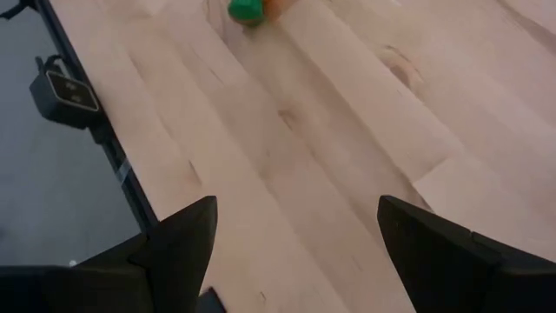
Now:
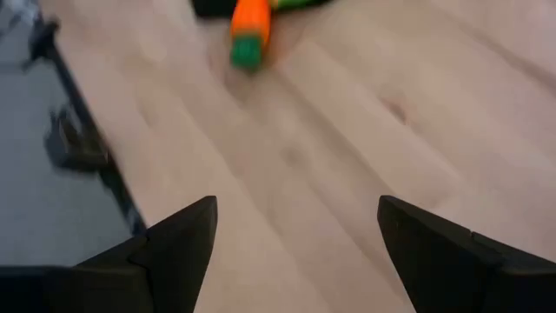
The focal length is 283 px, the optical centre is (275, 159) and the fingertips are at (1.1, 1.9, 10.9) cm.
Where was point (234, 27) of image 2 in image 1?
out of view
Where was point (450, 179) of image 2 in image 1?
[449, 145]
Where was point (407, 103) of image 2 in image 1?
[411, 65]
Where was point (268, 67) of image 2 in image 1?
[269, 20]
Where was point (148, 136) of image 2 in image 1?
[141, 89]
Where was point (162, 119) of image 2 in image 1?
[156, 73]
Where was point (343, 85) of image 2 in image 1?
[346, 43]
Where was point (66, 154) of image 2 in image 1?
[54, 102]
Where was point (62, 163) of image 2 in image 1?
[49, 112]
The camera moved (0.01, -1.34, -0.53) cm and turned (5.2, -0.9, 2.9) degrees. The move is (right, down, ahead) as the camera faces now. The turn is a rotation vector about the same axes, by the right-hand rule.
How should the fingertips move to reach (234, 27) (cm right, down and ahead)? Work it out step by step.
Same point in image 1: out of view, so can't triangulate
Depth ≈ 26.1 cm
Right of the camera = (x − centre x) × depth ÷ focal length = (234 − 275) × 26.1 ÷ 283 = -3.8 cm
Down from the camera = (y − centre y) × depth ÷ focal length = (27 − 159) × 26.1 ÷ 283 = -12.2 cm
From the fingertips = (right, down, depth) − fingertips = (-3.8, -12.2, 26.1) − (1.1, 1.9, 10.9) = (-4.9, -14.1, 15.2) cm
Would closing now pinch that exact spot? no
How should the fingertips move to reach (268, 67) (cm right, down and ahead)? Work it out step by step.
Same point in image 1: (269, 20)
Lens distortion: small
With the camera's turn undone = (269, 20) rotated by (-5.2, 0.9, -2.9) degrees = (267, 51)
Disparity in y = 51 − 67 = -16 px
Pixels from centre = 51 − 159 = -108 px
Depth = (focal length × move down − pixels from centre × move ahead) ÷ disparity = (283 × (-1.34) − (-108) × (-0.53)) ÷ (-16) = (-379.22 − 57.24) ÷ (-16) = -436.46 ÷ (-16) = 27.3 cm
Right of the camera = (x − centre x) × depth ÷ focal length = (268 − 275) × 27.3 ÷ 283 = -0.7 cm
Down from the camera = (y − centre y) × depth ÷ focal length = (67 − 159) × 27.3 ÷ 283 = -8.9 cm
From the fingertips = (right, down, depth) − fingertips = (-0.7, -8.9, 27.3) − (1.1, 1.9, 10.9) = (-1.8, -10.8, 16.4) cm
Would closing now pinch that exact spot? no
